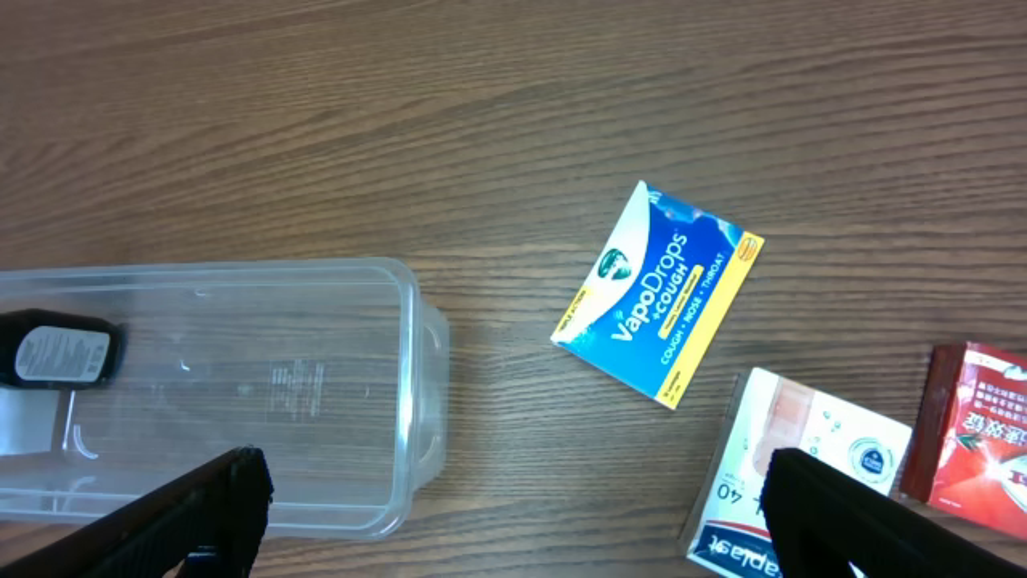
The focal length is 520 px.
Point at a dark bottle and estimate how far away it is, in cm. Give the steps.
Position in the image: (58, 345)
Edges: (60, 387), (62, 313)
Apparent size = √((62 − 60)² + (387 − 313)²) = 74 px
Real size ≈ 5.0 cm
Depth = focal length × real size / apparent size = 520 × 5.0 / 74 = 35.1 cm
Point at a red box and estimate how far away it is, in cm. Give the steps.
Position in the image: (965, 476)
Edges: (962, 516), (1003, 353)
Apparent size = √((1003 − 962)² + (516 − 353)²) = 168 px
Real size ≈ 8.6 cm
Depth = focal length × real size / apparent size = 520 × 8.6 / 168 = 26.6 cm
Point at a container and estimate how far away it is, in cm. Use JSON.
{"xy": [286, 360], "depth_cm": 36.7}
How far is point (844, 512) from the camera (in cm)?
7.1
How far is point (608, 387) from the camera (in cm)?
32.5
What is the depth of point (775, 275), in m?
0.321
